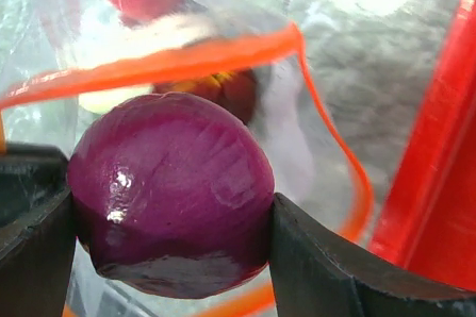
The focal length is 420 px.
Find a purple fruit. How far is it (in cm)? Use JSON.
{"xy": [171, 182], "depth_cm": 11.9}
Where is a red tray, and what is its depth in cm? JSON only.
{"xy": [448, 222], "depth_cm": 24.1}
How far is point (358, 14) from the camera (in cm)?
25.3
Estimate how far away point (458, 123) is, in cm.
17.8
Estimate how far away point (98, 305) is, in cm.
43.5
